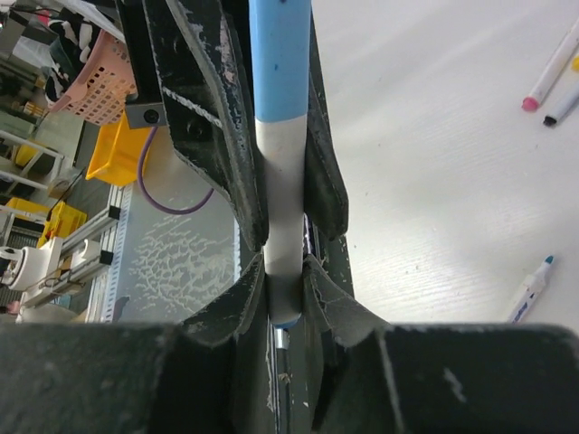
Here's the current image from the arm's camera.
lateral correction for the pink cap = right
